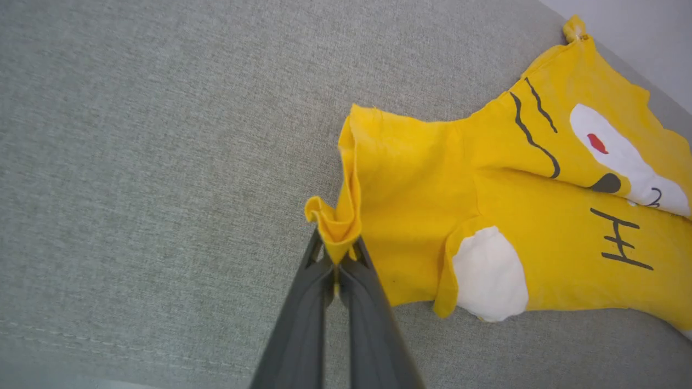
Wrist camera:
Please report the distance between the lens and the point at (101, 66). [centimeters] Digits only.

13.4

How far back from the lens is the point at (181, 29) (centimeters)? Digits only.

14.9

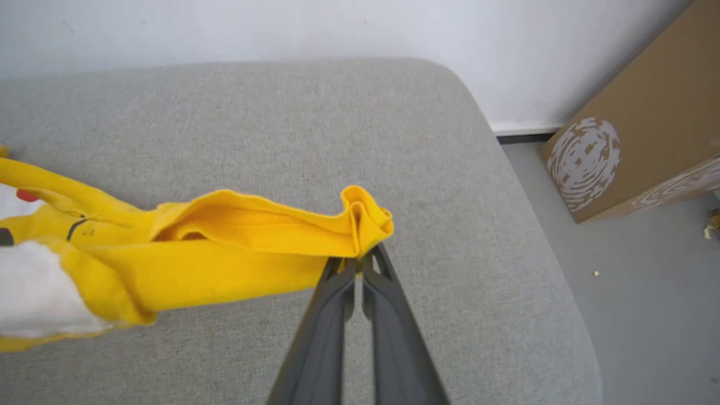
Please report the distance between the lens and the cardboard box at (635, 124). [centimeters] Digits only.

54.0

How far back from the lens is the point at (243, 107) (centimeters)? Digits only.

32.1

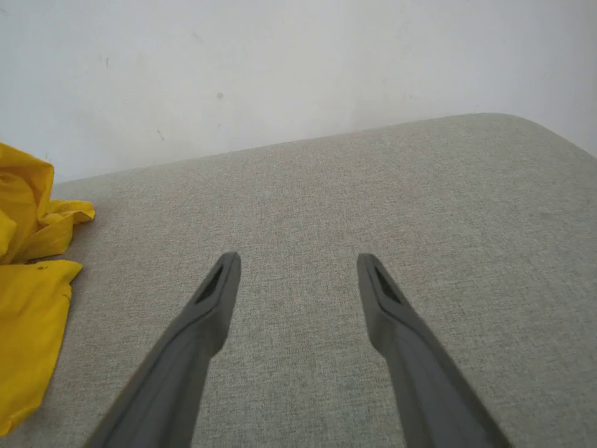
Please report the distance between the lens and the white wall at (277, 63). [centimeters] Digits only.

47.6

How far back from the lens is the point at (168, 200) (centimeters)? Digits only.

33.2

